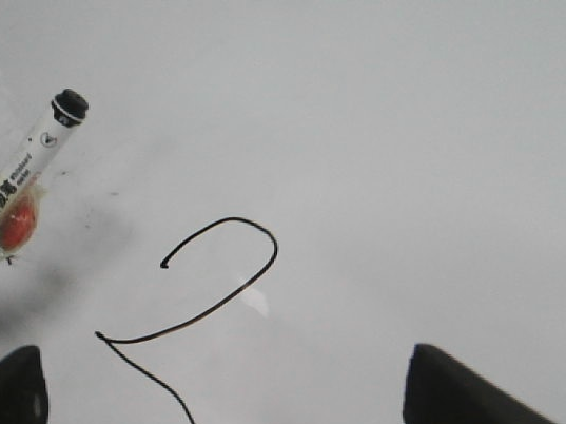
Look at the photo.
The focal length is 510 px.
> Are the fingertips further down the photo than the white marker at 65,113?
Yes.
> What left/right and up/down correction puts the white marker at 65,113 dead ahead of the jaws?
Just 0.07 m left and 0.04 m up.
